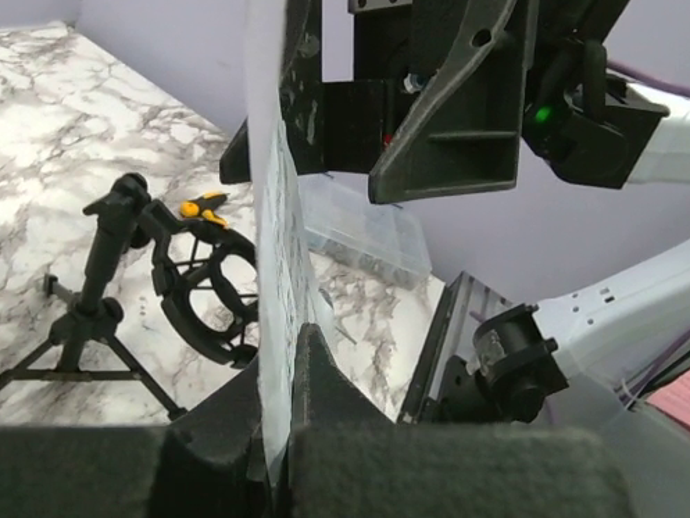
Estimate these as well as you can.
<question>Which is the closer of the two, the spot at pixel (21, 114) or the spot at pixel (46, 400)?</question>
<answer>the spot at pixel (46, 400)</answer>
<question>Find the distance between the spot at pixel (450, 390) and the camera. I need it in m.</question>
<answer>approximately 0.601 m</answer>
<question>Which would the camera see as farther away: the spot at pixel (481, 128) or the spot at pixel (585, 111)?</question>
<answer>the spot at pixel (585, 111)</answer>
